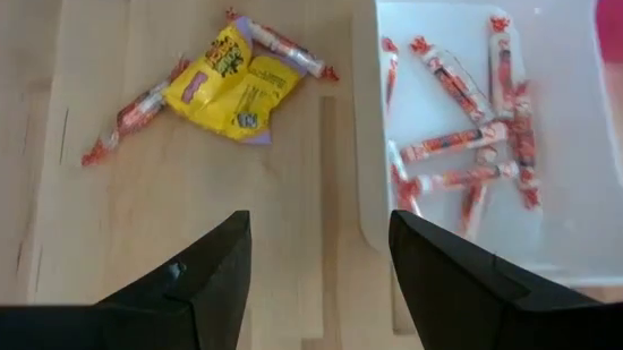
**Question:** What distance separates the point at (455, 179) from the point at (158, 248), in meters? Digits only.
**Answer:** 0.187

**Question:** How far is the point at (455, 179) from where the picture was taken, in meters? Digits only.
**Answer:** 0.226

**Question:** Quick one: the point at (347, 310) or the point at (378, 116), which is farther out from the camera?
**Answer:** point at (347, 310)

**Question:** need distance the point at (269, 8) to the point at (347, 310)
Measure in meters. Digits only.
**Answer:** 0.210

